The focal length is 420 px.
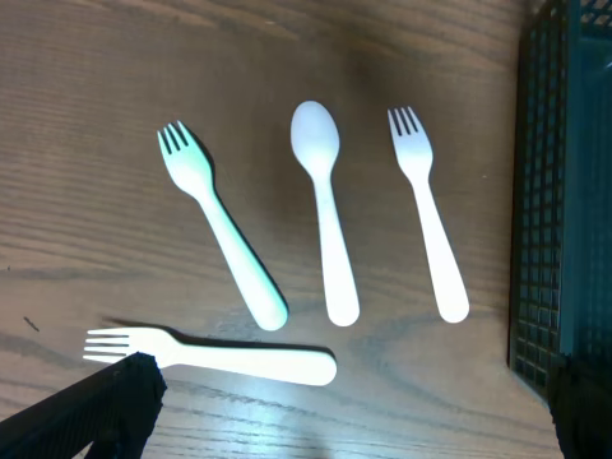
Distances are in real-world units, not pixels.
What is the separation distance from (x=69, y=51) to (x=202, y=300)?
0.196 m

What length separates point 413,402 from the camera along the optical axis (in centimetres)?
28.3

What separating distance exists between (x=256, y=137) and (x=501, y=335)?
22.6 cm

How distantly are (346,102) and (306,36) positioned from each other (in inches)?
2.24

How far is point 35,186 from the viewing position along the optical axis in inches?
11.70

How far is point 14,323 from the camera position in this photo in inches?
11.44

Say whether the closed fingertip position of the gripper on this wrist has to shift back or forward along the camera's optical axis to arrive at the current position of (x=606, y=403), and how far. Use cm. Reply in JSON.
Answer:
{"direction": "back", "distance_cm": 2.8}

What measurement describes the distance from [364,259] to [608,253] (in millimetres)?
185

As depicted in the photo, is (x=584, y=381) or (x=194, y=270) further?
(x=194, y=270)

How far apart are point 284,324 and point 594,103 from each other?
0.937 ft

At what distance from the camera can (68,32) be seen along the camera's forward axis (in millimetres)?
305

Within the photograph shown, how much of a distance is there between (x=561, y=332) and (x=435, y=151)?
148 millimetres

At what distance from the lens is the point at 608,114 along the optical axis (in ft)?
0.962

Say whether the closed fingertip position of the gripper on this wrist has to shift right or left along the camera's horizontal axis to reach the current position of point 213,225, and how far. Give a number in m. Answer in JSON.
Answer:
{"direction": "left", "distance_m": 0.072}

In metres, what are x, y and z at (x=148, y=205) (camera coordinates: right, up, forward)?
(-0.107, 0.016, 0.296)

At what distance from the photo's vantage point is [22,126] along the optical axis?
300 mm

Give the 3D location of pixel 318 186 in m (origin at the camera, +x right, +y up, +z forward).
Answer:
(0.009, 0.030, 0.294)

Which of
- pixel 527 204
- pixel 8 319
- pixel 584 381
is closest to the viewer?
pixel 584 381

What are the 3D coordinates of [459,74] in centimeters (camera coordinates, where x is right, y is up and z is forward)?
(11.6, 11.7, 30.0)

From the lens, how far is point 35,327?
11.43 inches

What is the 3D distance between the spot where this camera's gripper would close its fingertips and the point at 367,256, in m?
0.200

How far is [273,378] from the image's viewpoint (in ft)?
0.933

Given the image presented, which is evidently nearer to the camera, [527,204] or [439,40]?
[527,204]

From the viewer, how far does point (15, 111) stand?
0.301 metres

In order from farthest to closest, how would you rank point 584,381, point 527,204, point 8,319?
point 8,319 → point 527,204 → point 584,381

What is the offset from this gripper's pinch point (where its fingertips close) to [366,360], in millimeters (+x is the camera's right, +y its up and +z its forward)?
(33, -57, 191)
